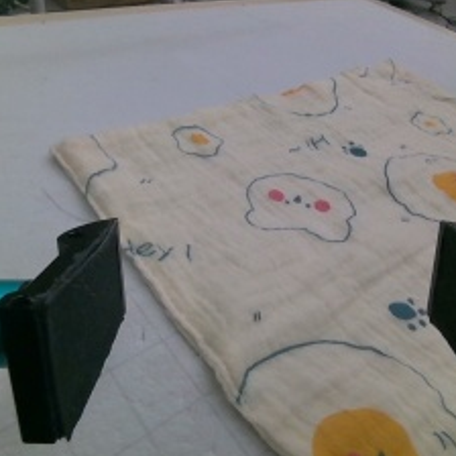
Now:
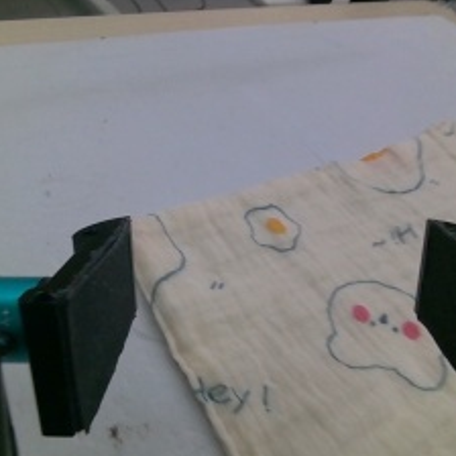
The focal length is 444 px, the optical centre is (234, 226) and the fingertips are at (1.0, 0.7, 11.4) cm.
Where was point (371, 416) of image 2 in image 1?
[282, 258]
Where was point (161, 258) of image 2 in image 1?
[95, 162]
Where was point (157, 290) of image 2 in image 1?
[91, 182]
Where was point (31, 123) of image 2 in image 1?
out of view
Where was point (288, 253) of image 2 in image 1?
[210, 158]
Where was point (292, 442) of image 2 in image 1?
[210, 277]
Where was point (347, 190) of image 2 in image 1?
[266, 114]
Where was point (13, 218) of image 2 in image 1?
out of view
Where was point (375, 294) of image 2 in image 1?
[290, 182]
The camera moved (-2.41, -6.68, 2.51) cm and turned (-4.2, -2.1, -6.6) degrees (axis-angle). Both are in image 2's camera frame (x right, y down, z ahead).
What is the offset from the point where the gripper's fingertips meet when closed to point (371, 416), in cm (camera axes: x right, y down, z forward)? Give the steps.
Match in image 1: (282, 258)
Lens distortion: small
With the camera's turn undone = (282, 258) rotated by (4.2, 2.1, 6.6) degrees = (296, 232)
Parallax in y = 232 - 416 = -184 px
Pixels from centre = 232 - 226 = 6 px
Depth = (focal length * move down - pixels from centre * move ahead) / parallax = (444 * (-6.68) - 6 * 2.51) / (-184) = (-2965.92 - 15.06) / (-184) = -2980.98 / (-184) = 16.2 cm
Right of the camera = (x - centre x) * depth / focal length = (371 - 234) * 16.2 / 444 = 5.0 cm
Down from the camera = (y - centre y) * depth / focal length = (416 - 226) * 16.2 / 444 = 6.9 cm
From the fingertips = (right, down, depth) - fingertips = (5.0, 6.9, 16.2) - (1.0, 0.7, 11.4) = (4.0, 6.2, 4.8) cm
If I closed now, would that point be between the fingertips? no
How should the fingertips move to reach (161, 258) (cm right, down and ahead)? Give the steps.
Match in image 1: (95, 162)
Lens distortion: small
With the camera's turn undone = (95, 162) rotated by (4.2, 2.1, 6.6) degrees = (121, 114)
Parallax in y = 114 - 258 = -144 px
Pixels from centre = 114 - 226 = -112 px
Depth = (focal length * move down - pixels from centre * move ahead) / parallax = (444 * (-6.68) - (-112) * 2.51) / (-144) = (-2965.92 - (-281.12)) / (-144) = -2684.8 / (-144) = 18.6 cm
Right of the camera = (x - centre x) * depth / focal length = (161 - 234) * 18.6 / 444 = -3.1 cm
Down from the camera = (y - centre y) * depth / focal length = (258 - 226) * 18.6 / 444 = 1.3 cm
From the fingertips = (right, down, depth) - fingertips = (-3.1, 1.3, 18.6) - (1.0, 0.7, 11.4) = (-4.1, 0.6, 7.2) cm
If I closed now, would that point be between the fingertips? no
